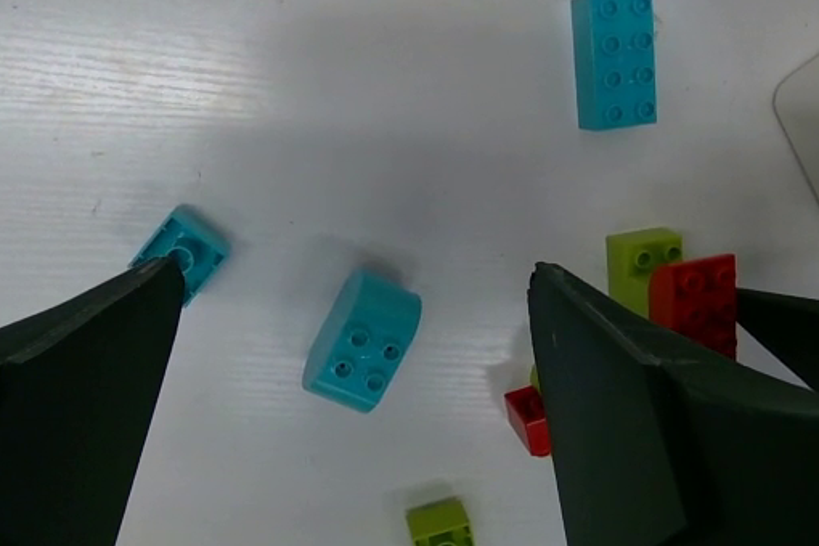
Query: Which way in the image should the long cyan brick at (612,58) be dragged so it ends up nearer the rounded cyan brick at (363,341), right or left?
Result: left
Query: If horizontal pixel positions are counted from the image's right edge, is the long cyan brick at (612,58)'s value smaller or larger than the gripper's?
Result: smaller
